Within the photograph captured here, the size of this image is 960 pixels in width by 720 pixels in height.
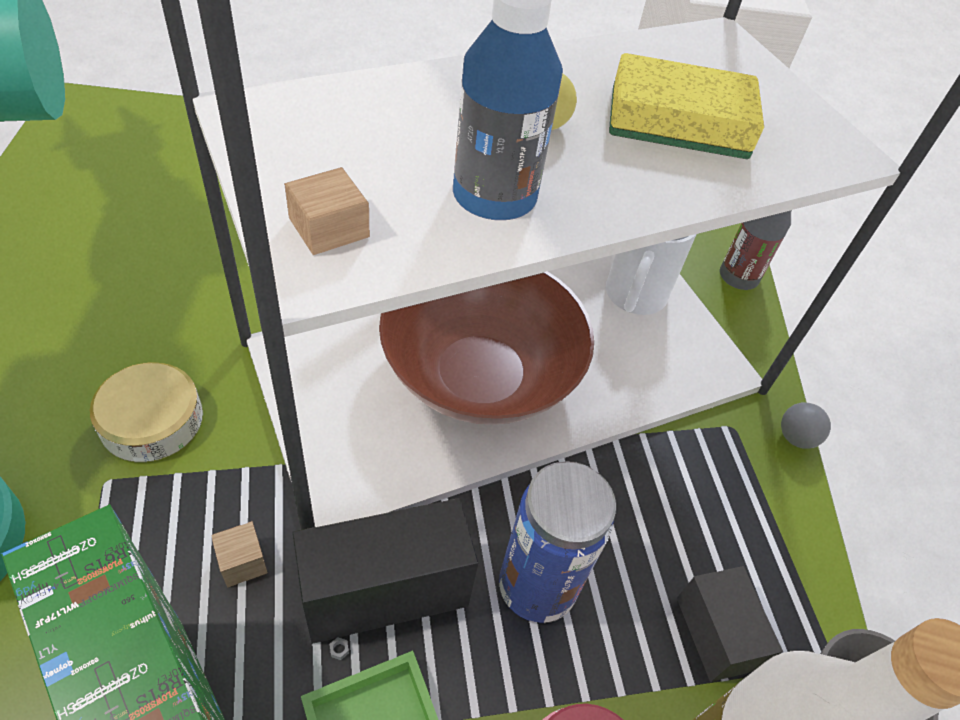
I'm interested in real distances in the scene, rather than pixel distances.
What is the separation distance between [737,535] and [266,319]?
457 mm

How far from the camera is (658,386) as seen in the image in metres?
0.736

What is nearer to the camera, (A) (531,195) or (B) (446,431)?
(A) (531,195)

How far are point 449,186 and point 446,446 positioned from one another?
26.1cm

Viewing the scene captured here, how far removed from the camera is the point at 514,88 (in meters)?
0.404

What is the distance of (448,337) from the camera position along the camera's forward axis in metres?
0.741

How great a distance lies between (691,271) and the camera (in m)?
0.856

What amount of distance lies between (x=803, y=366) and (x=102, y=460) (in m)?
1.389

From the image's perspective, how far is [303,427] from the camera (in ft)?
2.196

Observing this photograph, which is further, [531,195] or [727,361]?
[727,361]

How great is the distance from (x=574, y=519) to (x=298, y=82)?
0.359 metres

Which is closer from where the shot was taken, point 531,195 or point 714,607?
point 531,195

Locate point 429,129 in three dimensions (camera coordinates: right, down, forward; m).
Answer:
(-0.035, -0.158, 0.525)

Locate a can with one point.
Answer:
(146, 412)

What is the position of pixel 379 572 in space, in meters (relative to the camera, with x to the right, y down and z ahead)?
(-0.068, 0.144, 0.518)

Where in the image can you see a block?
(728,623)

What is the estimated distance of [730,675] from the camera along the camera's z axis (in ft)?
1.890

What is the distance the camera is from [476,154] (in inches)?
17.38

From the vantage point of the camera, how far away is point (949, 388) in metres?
1.609
